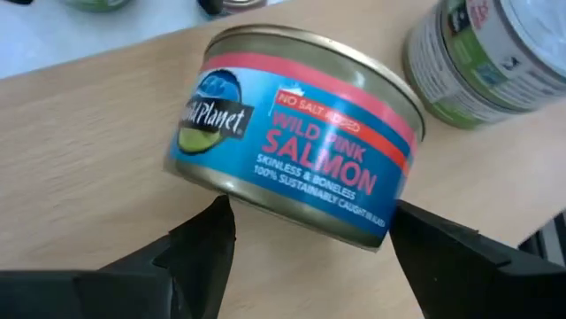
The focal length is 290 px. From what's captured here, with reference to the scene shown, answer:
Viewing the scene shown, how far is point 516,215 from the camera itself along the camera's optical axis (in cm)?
17.5

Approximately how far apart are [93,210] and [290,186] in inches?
4.23

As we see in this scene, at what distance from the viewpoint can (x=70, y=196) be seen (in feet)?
0.413

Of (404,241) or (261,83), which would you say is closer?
(261,83)

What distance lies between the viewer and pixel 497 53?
125mm

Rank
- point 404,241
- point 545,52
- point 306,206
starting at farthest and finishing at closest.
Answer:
point 545,52 → point 404,241 → point 306,206

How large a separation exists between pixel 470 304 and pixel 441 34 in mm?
133

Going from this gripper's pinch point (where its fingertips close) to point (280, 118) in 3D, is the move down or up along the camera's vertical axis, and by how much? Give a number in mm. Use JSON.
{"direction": "up", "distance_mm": 29}

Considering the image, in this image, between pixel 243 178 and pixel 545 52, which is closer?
pixel 243 178

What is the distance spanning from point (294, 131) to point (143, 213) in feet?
0.320

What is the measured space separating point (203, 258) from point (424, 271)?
0.211 feet

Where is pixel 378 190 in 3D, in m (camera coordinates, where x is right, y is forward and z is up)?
(0.025, 0.077, -0.008)

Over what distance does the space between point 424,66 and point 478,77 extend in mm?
31

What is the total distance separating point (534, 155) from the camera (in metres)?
0.190

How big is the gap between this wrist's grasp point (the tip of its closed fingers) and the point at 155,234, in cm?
7.6

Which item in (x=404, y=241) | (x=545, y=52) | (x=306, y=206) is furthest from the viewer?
(x=545, y=52)

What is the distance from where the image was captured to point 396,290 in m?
0.146

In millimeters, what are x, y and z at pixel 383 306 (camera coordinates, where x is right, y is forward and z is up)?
(48, 142, -73)

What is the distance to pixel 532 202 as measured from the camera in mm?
180

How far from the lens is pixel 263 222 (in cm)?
14.1

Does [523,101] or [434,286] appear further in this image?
[523,101]

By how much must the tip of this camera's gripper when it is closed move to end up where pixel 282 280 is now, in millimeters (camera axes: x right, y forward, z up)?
(-13, 27, -38)

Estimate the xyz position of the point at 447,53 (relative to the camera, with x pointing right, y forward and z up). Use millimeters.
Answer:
(82, 144, 55)

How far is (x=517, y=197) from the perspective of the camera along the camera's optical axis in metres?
0.178

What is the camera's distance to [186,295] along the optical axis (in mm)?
69

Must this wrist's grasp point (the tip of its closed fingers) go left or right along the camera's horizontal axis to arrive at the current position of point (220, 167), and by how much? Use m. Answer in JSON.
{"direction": "left", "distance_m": 0.027}

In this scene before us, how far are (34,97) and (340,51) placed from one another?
145 mm
